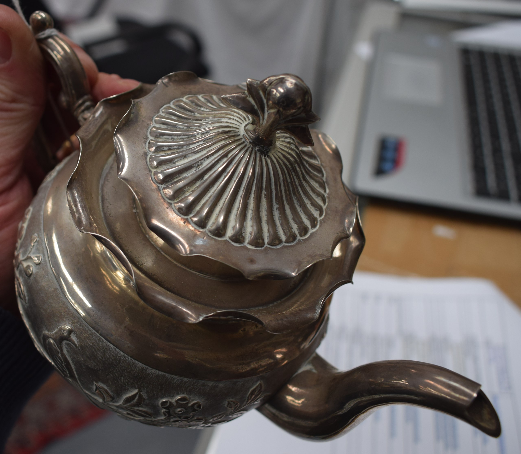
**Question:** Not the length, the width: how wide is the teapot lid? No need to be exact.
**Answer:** About 9 cm across.

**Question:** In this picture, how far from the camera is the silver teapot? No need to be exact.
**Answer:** It's 25 cm away.

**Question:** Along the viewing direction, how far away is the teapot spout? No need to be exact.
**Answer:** Approximately 26 cm.

